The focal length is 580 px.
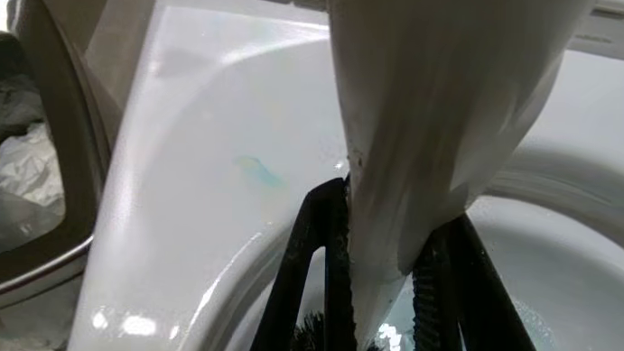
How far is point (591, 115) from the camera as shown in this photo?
268 mm

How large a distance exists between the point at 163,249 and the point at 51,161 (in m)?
0.335

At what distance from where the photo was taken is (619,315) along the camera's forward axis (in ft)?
1.066

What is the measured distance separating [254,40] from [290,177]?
0.069m

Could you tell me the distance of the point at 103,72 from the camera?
2.413ft

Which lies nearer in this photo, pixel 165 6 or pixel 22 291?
pixel 165 6

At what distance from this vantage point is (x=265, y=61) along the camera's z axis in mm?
275

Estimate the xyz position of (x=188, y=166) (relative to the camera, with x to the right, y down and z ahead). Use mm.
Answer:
(-55, -4, 259)

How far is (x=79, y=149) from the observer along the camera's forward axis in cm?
39.8

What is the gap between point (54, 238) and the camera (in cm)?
37.9

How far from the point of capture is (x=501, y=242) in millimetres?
334

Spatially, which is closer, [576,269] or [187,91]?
[187,91]

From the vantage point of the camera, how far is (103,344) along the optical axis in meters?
0.235

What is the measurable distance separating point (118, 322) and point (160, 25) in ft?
0.454

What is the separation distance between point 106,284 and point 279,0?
0.152 metres

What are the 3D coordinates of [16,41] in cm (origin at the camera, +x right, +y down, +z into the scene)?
(-21.7, -9.8, 44.0)

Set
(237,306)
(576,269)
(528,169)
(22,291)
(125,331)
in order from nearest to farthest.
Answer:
(125,331) < (237,306) < (528,169) < (576,269) < (22,291)
